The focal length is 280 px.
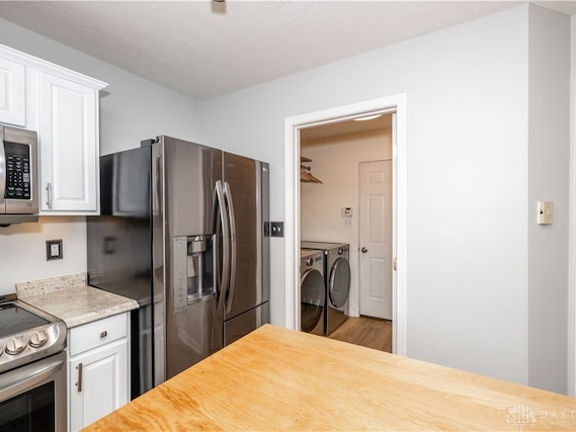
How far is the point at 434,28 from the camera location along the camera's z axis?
5.51 feet

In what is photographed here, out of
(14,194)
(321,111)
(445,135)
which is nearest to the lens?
(14,194)

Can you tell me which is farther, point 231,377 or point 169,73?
point 169,73

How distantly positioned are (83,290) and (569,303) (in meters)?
2.96

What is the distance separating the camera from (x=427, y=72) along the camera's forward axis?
1730 mm

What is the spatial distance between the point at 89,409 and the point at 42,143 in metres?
1.39

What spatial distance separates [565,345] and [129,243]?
262 centimetres

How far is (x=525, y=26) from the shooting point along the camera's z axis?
1.46 meters

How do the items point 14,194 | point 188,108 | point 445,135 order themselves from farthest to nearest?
1. point 188,108
2. point 445,135
3. point 14,194

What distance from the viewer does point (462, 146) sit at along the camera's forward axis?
1.62m

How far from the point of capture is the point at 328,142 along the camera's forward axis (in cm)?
403

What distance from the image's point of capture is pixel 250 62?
208 cm

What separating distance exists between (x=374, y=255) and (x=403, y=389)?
10.2ft

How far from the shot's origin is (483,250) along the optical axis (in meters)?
1.57

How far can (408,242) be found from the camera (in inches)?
70.6

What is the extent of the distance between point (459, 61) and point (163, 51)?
1.87 metres

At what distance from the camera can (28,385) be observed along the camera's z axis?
1213 millimetres

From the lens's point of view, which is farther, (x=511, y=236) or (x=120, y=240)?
(x=120, y=240)

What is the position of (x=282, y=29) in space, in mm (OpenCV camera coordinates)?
(-29, -1119, 1707)

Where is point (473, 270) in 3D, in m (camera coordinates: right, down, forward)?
(1.06, 0.31, 1.59)

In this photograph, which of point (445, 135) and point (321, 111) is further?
point (321, 111)

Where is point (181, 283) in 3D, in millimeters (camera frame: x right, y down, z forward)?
(-613, 392, 1659)

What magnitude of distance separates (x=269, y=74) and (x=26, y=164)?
166 centimetres
